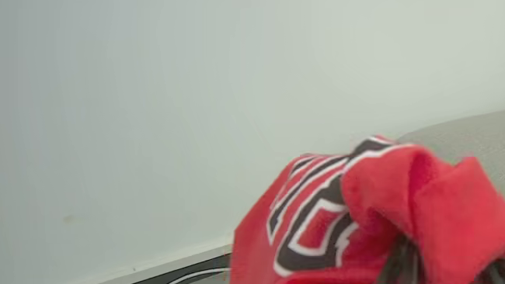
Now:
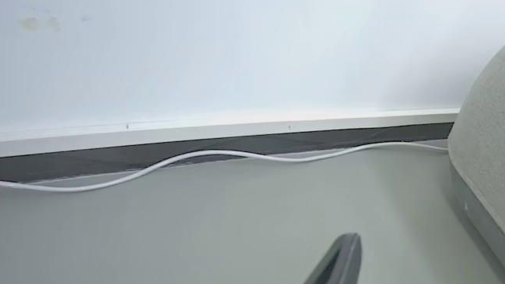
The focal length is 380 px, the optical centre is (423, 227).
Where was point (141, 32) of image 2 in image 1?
[136, 210]
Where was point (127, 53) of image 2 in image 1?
[129, 224]
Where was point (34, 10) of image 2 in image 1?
[70, 213]
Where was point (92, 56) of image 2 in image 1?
[107, 231]
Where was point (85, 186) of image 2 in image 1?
out of view
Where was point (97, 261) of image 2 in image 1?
out of view
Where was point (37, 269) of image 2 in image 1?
out of view
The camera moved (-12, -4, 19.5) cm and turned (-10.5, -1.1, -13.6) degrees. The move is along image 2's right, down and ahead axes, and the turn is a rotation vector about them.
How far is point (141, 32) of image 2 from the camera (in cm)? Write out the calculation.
Match in image 1: (136, 210)
Lens distortion: too large to triangulate
Depth ≈ 36.0 cm
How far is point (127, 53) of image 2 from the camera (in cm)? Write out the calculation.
Match in image 1: (129, 224)
Lens distortion: too large to triangulate
Depth ≈ 36.8 cm
